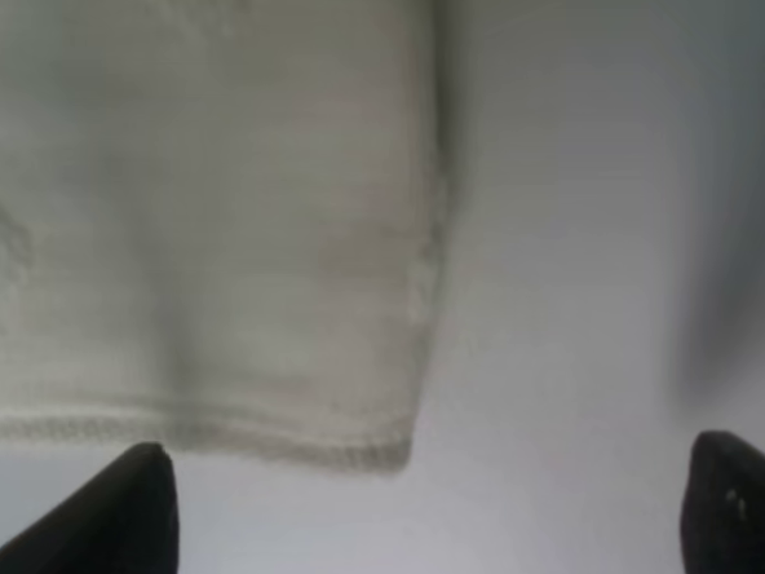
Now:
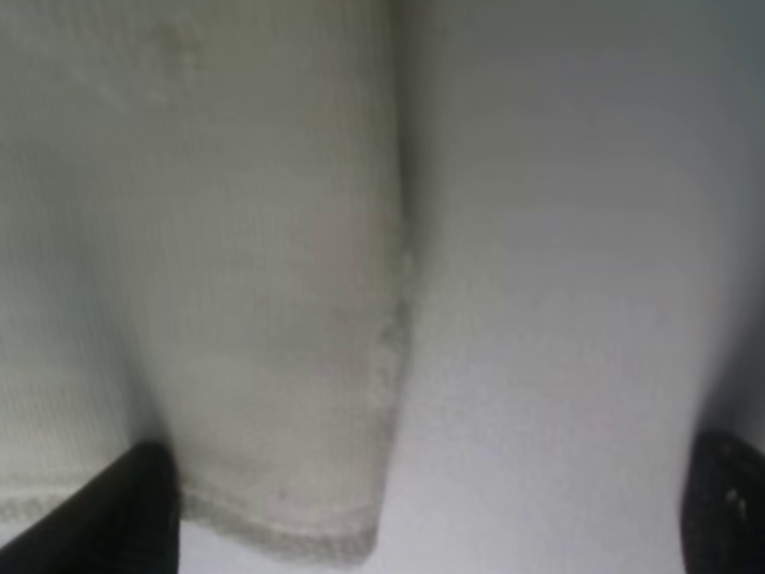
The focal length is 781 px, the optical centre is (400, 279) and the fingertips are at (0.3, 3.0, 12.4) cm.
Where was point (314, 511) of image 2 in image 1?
[362, 422]
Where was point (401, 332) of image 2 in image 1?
[437, 251]
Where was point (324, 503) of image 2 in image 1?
[371, 413]
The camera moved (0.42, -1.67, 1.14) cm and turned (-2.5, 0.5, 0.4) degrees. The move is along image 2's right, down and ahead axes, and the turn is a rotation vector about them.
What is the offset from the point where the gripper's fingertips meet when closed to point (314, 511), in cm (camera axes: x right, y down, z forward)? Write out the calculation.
In image 1: (362, 422)
Lens distortion: small
Corrected for the turn = (362, 422) rotated by (2.5, -0.5, -0.4) degrees = (356, 387)
Shift in y = 387 - 511 = -124 px
Pixels from centre = 387 - 279 = 108 px
Depth = (focal length × move down - pixels from centre × move ahead) / shift = (781 × (-1.67) - 108 × 1.14) / (-124) = (-1304.27 - 123.12) / (-124) = -1427.39 / (-124) = 11.5 cm
Right of the camera = (x - centre x) × depth / focal length = (314 - 400) × 11.5 / 781 = -1.3 cm
Down from the camera = (y - centre y) × depth / focal length = (511 - 279) × 11.5 / 781 = 3.4 cm
Offset = (right, down, depth) - fingertips = (-1.3, 3.4, 11.5) - (0.3, 3.0, 12.4) = (-1.6, 0.4, -0.9) cm
Would closing now pinch that exact spot? yes
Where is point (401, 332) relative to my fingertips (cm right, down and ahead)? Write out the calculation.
In image 1: (437, 251)
Lens distortion: small
Corrected for the turn = (437, 251) rotated by (2.5, -0.5, -0.4) degrees = (430, 217)
Shift in y = 217 - 332 = -115 px
Pixels from centre = 217 - 279 = -62 px
Depth = (focal length × move down - pixels from centre × move ahead) / shift = (781 × (-1.67) - (-62) × 1.14) / (-115) = (-1304.27 - (-70.68)) / (-115) = -1233.59 / (-115) = 10.7 cm
Right of the camera = (x - centre x) × depth / focal length = (401 - 400) × 10.7 / 781 = 0.0 cm
Down from the camera = (y - centre y) × depth / focal length = (332 - 279) × 10.7 / 781 = 0.7 cm
Offset = (right, down, depth) - fingertips = (0.0, 0.7, 10.7) - (0.3, 3.0, 12.4) = (-0.3, -2.3, -1.7) cm
Would closing now pinch that exact spot? no
